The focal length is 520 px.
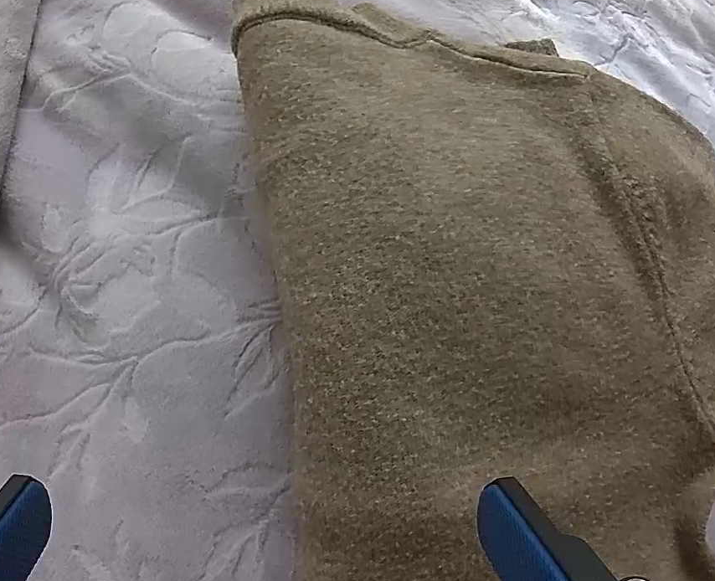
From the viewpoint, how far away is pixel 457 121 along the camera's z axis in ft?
0.642

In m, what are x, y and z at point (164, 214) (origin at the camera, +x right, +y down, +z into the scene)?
(-0.082, -0.034, 0.211)

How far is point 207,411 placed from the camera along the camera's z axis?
192 mm

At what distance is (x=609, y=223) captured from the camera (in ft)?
0.664

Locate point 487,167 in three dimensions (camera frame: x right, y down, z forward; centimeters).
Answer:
(5.1, -4.7, 19.1)

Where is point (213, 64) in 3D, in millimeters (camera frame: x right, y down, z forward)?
(-65, -111, 228)

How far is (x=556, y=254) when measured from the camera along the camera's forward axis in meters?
0.189

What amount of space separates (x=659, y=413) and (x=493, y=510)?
13.6cm

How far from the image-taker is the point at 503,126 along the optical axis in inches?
8.04

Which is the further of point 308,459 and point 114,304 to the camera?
point 114,304

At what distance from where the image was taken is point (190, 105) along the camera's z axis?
0.722 ft

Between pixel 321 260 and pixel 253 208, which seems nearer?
pixel 321 260

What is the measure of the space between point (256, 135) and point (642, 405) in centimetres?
18.7

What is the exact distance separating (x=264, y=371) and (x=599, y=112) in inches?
7.55

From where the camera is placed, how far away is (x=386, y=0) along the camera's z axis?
0.250m

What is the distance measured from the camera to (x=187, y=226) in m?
0.211

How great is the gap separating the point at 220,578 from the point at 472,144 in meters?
0.194

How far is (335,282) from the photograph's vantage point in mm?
157

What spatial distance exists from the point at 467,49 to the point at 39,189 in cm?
20.7

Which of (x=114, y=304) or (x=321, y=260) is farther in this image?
(x=114, y=304)

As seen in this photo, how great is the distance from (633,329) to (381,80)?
0.140 m
